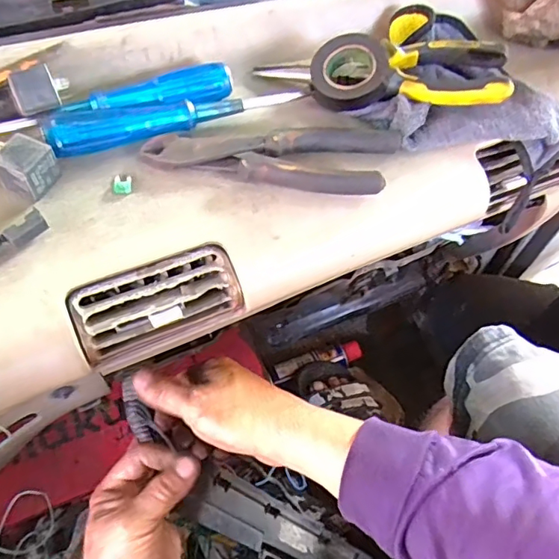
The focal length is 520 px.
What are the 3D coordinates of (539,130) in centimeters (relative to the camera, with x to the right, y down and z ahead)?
(20.0, -11.5, 40.1)

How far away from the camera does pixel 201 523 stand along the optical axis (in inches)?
17.35

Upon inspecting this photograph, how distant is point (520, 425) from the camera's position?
1.219 feet

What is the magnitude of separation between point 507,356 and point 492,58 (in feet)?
0.770

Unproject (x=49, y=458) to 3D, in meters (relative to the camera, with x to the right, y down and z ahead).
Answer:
(-0.327, 0.255, 0.741)

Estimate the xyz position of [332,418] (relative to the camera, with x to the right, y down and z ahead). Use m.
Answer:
(0.038, 0.099, 0.371)

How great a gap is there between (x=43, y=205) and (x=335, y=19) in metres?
0.277

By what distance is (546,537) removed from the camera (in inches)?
11.13

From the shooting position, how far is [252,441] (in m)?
0.373

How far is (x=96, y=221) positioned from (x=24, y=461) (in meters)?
0.537

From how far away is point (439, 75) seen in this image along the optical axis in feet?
1.393

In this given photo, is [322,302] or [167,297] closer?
[167,297]

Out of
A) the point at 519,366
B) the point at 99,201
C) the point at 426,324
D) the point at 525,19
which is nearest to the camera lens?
the point at 99,201

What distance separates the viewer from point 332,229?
0.371m

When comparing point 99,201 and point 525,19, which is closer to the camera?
point 99,201

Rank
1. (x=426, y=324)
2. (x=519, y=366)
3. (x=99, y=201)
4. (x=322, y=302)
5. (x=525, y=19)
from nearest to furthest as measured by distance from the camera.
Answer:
(x=99, y=201)
(x=519, y=366)
(x=525, y=19)
(x=322, y=302)
(x=426, y=324)

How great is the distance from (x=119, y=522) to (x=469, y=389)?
281mm

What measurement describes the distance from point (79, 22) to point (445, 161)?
0.318 m

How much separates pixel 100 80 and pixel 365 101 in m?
0.201

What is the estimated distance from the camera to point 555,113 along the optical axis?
0.406 metres

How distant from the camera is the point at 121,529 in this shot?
1.200ft

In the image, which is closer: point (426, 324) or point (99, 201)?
point (99, 201)

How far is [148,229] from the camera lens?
1.141 ft
